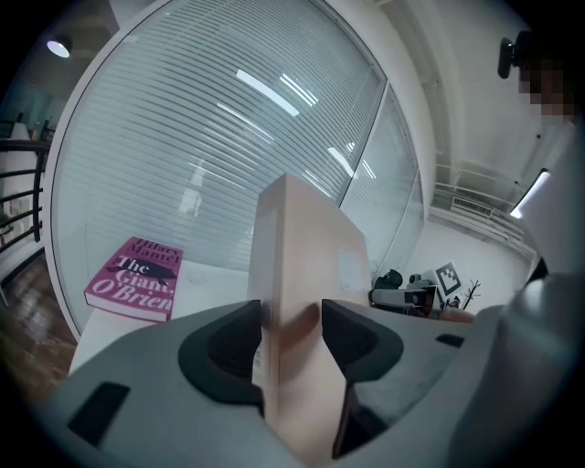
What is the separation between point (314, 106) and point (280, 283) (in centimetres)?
63.9

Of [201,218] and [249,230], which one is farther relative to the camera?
[249,230]

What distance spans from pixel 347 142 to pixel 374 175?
0.321 m

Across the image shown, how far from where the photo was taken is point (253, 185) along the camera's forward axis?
1.401 ft

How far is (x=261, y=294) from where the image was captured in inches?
3.78

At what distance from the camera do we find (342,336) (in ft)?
0.229

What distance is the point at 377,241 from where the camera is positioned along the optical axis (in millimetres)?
1096

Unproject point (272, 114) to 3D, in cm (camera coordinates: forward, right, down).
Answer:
(36.9, -6.7, -39.3)

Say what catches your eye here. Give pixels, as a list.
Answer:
- box (307, 247)

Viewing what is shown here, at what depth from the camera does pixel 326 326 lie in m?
0.089

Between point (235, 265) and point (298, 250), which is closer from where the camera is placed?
point (298, 250)

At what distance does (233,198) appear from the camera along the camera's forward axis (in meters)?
0.406

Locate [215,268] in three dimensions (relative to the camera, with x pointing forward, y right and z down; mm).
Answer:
(421, -262, 117)

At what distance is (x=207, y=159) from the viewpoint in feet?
1.073

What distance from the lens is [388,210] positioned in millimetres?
1024

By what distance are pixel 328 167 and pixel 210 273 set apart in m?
0.615

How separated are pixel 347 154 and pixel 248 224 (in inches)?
22.52

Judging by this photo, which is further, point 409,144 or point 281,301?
point 409,144
